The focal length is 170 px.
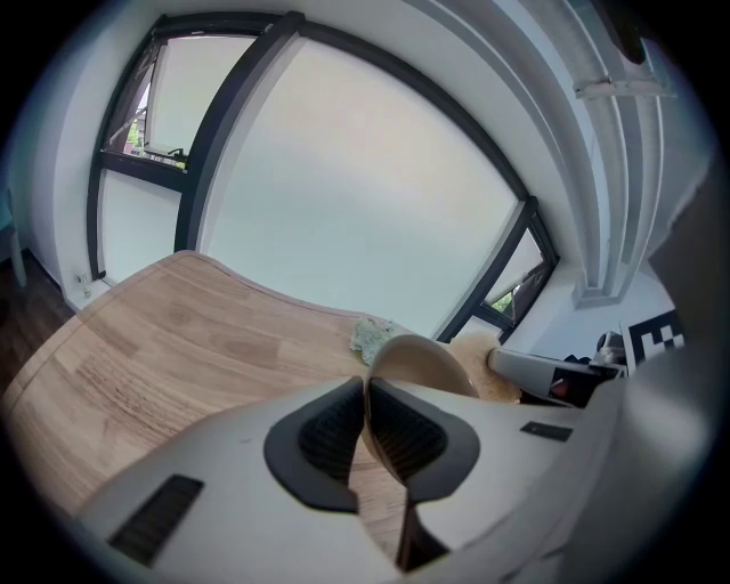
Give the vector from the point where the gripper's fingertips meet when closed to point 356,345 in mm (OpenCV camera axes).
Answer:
(-25, 83, 283)

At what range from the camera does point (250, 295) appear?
374 millimetres

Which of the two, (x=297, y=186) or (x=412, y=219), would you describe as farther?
(x=412, y=219)

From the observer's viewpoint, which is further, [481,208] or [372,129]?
[481,208]

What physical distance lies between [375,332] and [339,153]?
0.712 meters

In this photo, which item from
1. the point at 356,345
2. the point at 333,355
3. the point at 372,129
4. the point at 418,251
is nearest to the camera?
the point at 333,355

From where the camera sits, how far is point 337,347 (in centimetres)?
38.1

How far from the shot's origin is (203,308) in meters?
0.266

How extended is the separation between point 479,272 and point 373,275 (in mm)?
759

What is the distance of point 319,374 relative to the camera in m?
0.294

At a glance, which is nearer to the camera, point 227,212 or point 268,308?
point 268,308

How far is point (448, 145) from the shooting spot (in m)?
0.656

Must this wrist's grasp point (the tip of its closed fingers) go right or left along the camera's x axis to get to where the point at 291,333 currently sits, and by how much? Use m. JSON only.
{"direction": "left", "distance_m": 0.163}

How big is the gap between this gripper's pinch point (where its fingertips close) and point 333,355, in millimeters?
272

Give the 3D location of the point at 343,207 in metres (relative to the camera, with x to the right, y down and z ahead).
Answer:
(-0.086, -0.356, 0.714)

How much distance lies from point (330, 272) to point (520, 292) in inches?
74.48

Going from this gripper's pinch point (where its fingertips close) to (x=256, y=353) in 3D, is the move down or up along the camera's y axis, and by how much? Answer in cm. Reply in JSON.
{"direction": "down", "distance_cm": 6.1}

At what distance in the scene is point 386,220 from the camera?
2.558 feet

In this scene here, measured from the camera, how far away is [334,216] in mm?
724

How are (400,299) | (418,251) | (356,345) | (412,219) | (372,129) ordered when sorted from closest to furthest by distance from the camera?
(356,345) → (372,129) → (412,219) → (418,251) → (400,299)

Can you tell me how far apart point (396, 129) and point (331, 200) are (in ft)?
1.443

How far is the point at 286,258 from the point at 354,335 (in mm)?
553

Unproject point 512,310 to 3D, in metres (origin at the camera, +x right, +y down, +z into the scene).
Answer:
(1.534, 0.241, 1.435)

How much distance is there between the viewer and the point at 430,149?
657 millimetres

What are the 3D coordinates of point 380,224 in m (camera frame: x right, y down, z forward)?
(0.080, -0.300, 0.781)

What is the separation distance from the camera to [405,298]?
3.313 feet

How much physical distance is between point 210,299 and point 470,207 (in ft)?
3.850
